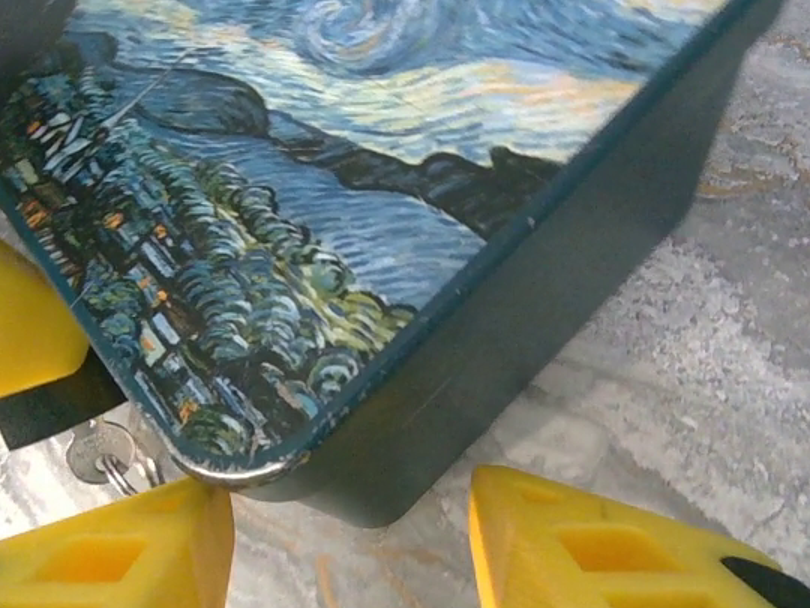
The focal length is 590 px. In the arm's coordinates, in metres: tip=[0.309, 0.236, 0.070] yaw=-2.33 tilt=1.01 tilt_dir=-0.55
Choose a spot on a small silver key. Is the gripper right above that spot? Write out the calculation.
Small silver key: at (105, 449)
Where the gripper would land: (354, 498)
Error right in the image ≈ -0.094 m
Error up in the image ≈ 0.025 m
Image right, in the arm's axes = (cos(yaw), sin(yaw)) = (cos(-2.33), sin(-2.33)) = (-0.688, -0.725)
Image up, in the arm's axes = (-sin(yaw), cos(yaw)) = (0.725, -0.688)
Move = error right * image right + error up * image up = -0.094 * (-0.688, -0.725) + 0.025 * (0.725, -0.688) = (0.083, 0.051) m
Goal = tip + move = (0.309, 0.236) + (0.083, 0.051) = (0.392, 0.287) m
Distance to move = sqrt(0.083^2 + 0.051^2) = 0.097 m
Lined up (within 0.02 m)? 0.097 >= 0.02, so no
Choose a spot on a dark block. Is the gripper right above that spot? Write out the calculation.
Dark block: at (45, 404)
Where the gripper would land: (354, 498)
Error right in the image ≈ -0.067 m
Error up in the image ≈ 0.021 m
Image right, in the arm's axes = (cos(yaw), sin(yaw)) = (cos(-2.33), sin(-2.33)) = (-0.688, -0.725)
Image up, in the arm's axes = (-sin(yaw), cos(yaw)) = (0.725, -0.688)
Move = error right * image right + error up * image up = -0.067 * (-0.688, -0.725) + 0.021 * (0.725, -0.688) = (0.061, 0.034) m
Goal = tip + move = (0.309, 0.236) + (0.061, 0.034) = (0.370, 0.270) m
Distance to move = sqrt(0.061^2 + 0.034^2) = 0.070 m
Lined up (within 0.02 m)? 0.070 >= 0.02, so no
